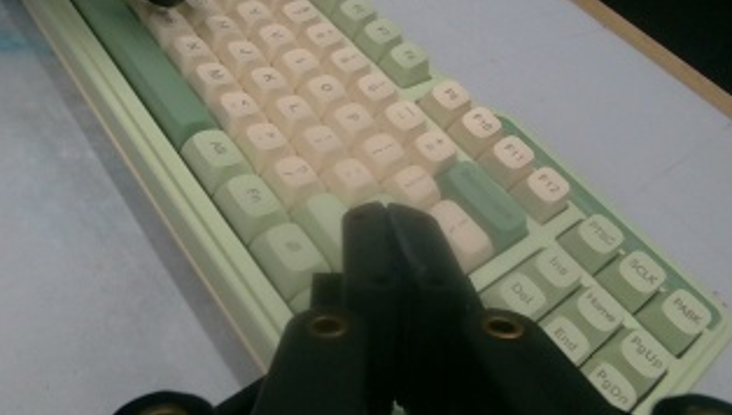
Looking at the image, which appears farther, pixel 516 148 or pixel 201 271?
pixel 516 148

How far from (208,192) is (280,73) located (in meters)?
0.070

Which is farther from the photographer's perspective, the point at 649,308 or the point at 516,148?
the point at 516,148

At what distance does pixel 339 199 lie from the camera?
17.9cm

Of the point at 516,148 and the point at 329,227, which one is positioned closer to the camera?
the point at 329,227

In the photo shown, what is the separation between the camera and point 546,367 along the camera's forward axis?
0.065m

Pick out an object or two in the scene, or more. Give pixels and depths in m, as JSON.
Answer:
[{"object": "green enter key", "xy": [486, 201], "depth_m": 0.190}, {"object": "keyboard", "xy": [318, 103], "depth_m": 0.207}]

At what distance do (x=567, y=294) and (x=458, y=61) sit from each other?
0.188 meters

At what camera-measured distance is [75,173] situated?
185 mm

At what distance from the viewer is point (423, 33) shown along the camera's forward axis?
1.084 ft

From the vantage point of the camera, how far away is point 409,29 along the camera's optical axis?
12.97 inches

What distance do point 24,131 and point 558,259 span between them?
0.674 feet

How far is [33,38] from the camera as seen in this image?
0.225 meters

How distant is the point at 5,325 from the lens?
0.472 ft

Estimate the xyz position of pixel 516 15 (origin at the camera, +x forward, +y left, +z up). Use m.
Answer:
(0.390, -0.112, 0.143)

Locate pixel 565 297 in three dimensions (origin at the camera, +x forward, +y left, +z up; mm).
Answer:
(176, -68, -31)

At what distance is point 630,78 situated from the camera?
14.74 inches
